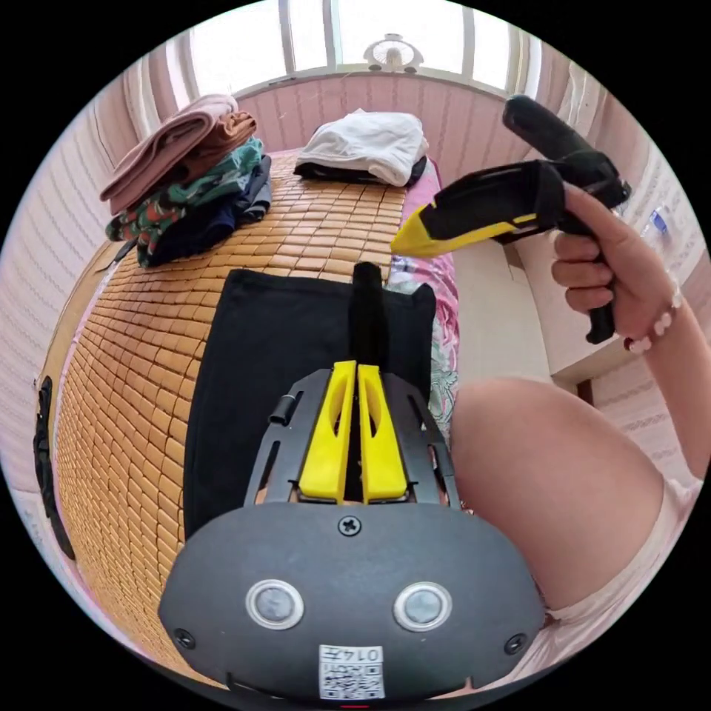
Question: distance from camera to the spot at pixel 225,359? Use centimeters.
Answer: 21.5cm

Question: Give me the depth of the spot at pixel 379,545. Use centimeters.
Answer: 4.0cm

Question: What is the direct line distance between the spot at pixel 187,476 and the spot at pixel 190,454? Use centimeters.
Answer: 2.7cm

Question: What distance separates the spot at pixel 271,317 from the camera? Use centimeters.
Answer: 23.2cm

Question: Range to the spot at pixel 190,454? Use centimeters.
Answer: 17.6cm

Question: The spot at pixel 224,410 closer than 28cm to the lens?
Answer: Yes

